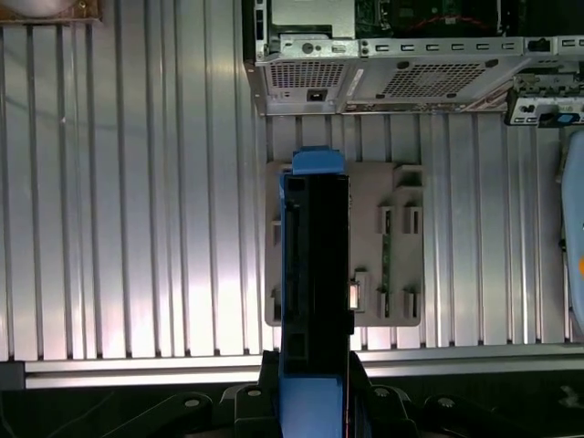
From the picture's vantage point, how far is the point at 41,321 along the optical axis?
482 millimetres

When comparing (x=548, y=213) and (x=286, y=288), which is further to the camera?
(x=548, y=213)

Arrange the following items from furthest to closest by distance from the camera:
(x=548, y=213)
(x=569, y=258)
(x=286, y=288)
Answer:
(x=548, y=213)
(x=569, y=258)
(x=286, y=288)

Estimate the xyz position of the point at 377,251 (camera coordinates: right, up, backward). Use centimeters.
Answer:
(11.2, -3.7, -47.7)

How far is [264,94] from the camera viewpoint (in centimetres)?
41.5

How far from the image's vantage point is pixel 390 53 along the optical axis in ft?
1.016

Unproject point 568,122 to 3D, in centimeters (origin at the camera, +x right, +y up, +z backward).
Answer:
(27.1, 9.9, -35.0)

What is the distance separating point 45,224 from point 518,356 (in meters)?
0.668

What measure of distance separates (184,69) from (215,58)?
4.4 centimetres

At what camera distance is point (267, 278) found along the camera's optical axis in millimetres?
477

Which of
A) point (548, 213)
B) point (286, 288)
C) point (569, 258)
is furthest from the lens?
point (548, 213)

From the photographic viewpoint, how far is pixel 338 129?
0.481m

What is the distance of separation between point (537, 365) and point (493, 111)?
34.9 cm

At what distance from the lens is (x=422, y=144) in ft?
1.583

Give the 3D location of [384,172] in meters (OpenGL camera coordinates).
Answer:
(0.122, 0.067, -0.476)

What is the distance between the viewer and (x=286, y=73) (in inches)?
13.71

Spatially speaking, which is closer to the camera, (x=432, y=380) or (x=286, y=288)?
(x=286, y=288)

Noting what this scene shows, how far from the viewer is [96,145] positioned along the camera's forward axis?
0.479m

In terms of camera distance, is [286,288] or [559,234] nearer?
[286,288]

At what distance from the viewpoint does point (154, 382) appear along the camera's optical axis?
0.484 metres

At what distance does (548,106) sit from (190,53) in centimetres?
42.4

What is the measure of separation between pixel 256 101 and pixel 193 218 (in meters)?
0.174

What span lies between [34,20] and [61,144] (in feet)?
0.539
